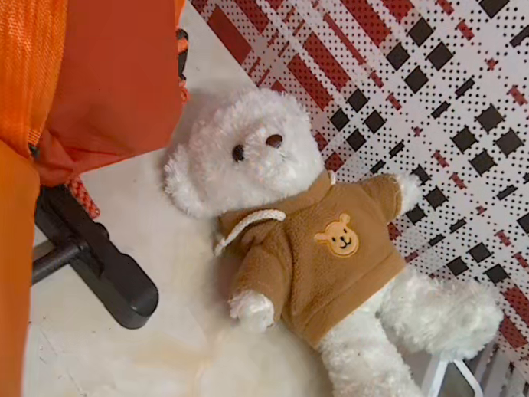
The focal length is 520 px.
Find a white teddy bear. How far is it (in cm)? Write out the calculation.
Position in the image: (328, 278)
Edges: (199, 120), (422, 350)
Span in the image = √((422 - 199)² + (350 - 120)²) = 320 px
Physical span ≈ 27.1 cm
Distance = focal length · physical span / span in the image = 520 · 27.1 / 320 = 44.0 cm
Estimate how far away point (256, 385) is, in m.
0.41
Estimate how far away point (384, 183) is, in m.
0.48
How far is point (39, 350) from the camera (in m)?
0.33
